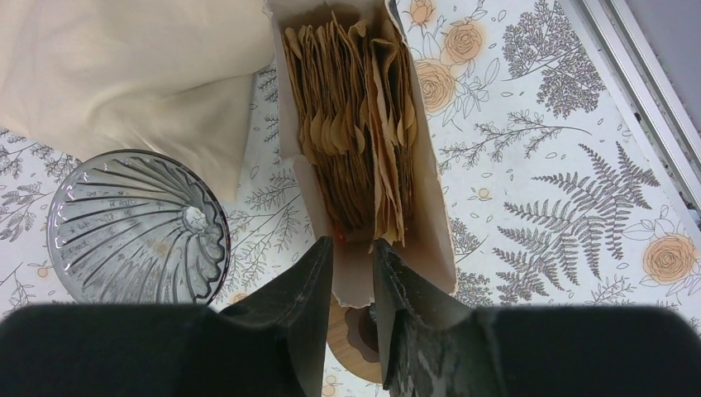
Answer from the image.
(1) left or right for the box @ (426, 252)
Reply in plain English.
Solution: With respect to the fingers, the box is located on the right.
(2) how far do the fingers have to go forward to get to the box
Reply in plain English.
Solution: For the fingertips to be even with the box, the arm must advance 1.3 cm.
